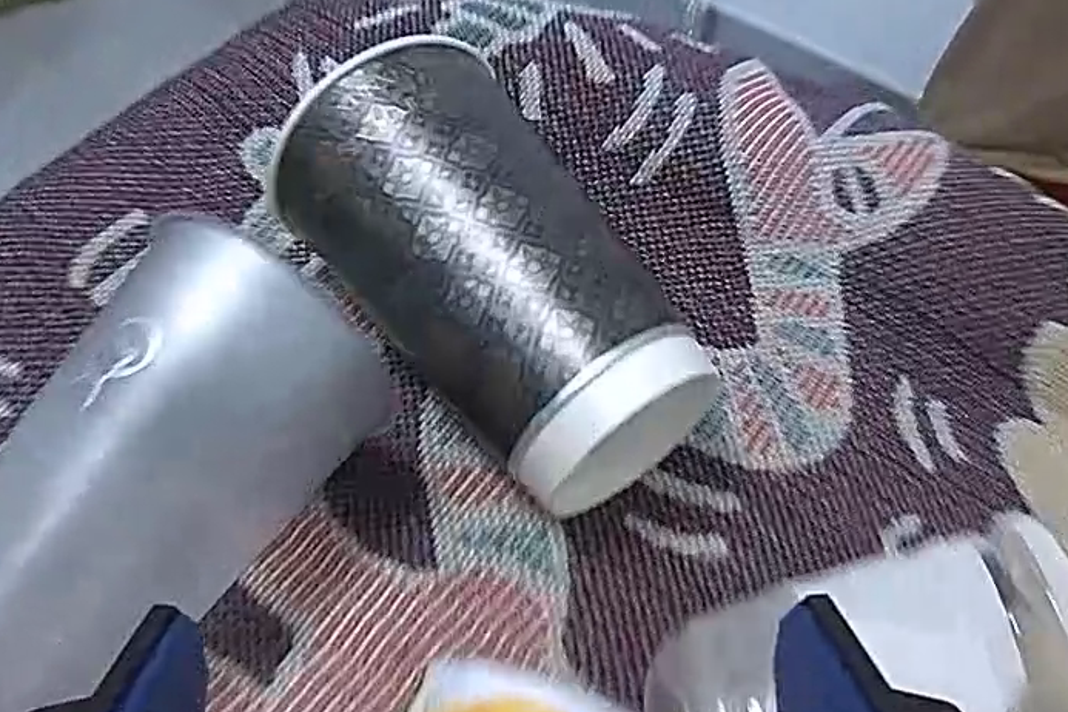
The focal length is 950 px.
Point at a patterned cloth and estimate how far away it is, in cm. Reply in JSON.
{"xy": [937, 355], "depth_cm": 31.6}
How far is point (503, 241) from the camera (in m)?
0.25
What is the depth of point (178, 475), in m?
0.21
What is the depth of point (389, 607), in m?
0.26
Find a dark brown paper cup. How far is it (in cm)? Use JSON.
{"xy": [475, 251], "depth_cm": 25.2}
